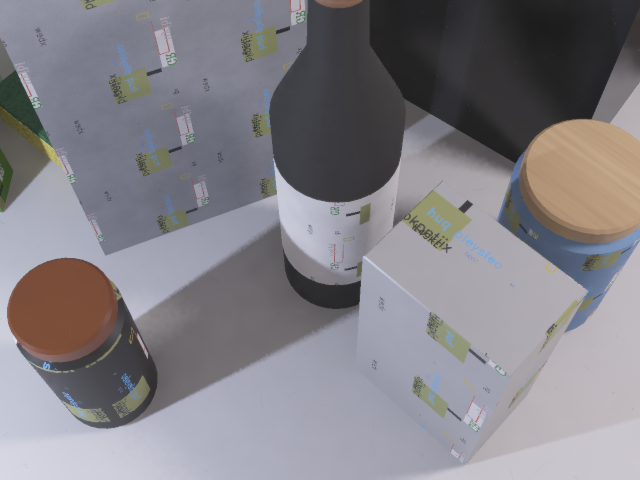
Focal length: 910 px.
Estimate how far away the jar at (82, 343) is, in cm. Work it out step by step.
Real size: about 6.2 cm
Endpoints: (34, 368), (132, 319)
Size in the image = sqrt((132 - 34)^2 + (368 - 319)^2) = 110 px
Distance from the camera = focal length * real size / size in the image = 910 * 6.2 / 110 = 51.3 cm
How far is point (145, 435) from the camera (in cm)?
60.8
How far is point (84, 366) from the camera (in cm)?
50.7
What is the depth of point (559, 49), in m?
0.584
